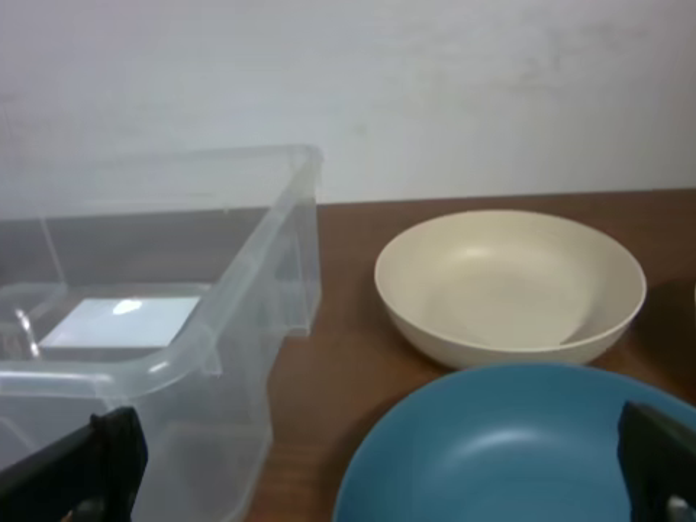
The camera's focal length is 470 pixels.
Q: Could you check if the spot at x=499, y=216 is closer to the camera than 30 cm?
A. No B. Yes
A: A
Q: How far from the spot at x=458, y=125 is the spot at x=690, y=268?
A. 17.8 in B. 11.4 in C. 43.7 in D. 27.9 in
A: B
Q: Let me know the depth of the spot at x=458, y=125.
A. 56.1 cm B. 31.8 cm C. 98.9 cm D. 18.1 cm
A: A
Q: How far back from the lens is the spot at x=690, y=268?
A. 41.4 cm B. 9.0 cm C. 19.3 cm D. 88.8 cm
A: A
